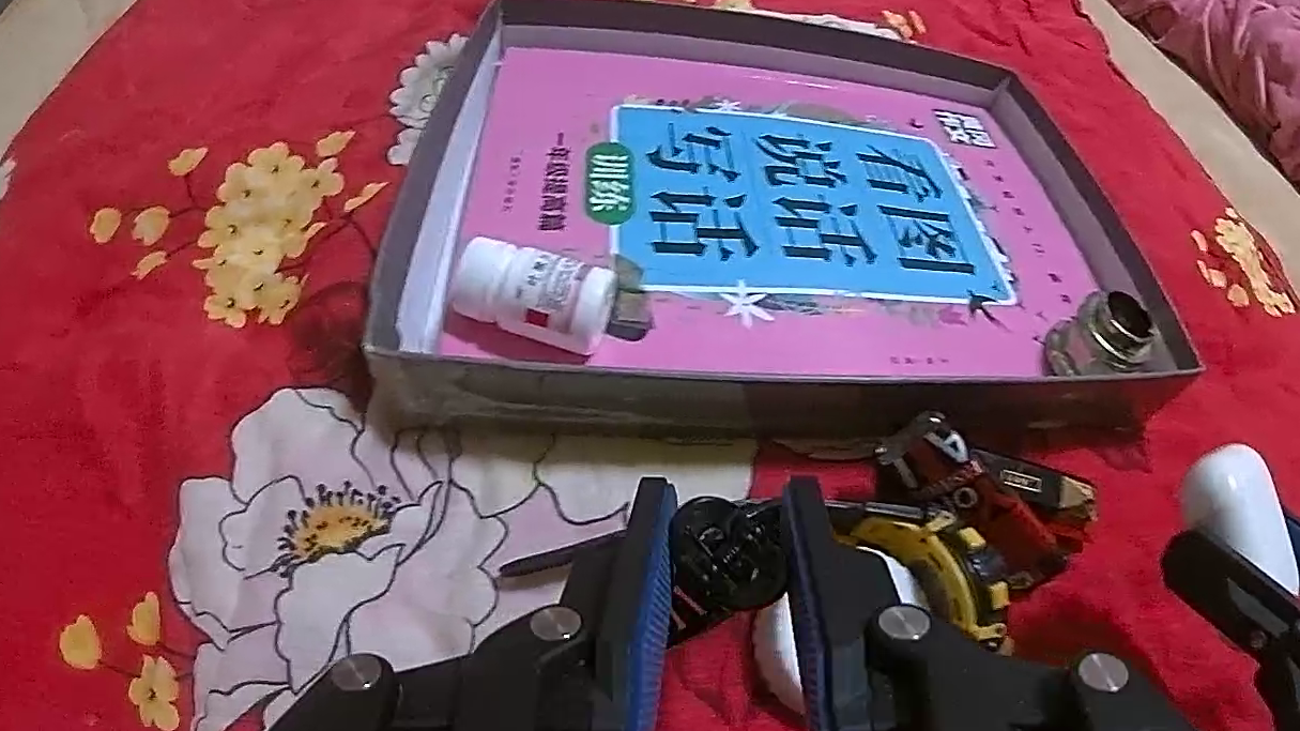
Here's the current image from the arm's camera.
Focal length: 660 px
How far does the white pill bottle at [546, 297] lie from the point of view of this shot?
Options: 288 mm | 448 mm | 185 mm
185 mm
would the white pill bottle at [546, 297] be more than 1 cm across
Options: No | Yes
Yes
